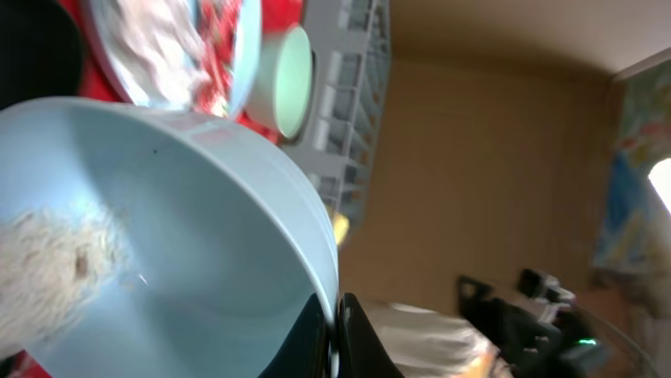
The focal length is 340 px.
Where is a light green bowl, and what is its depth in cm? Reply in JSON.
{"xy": [291, 67], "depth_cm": 42.3}
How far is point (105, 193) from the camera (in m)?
0.121
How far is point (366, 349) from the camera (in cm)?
6.2
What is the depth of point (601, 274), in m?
1.008
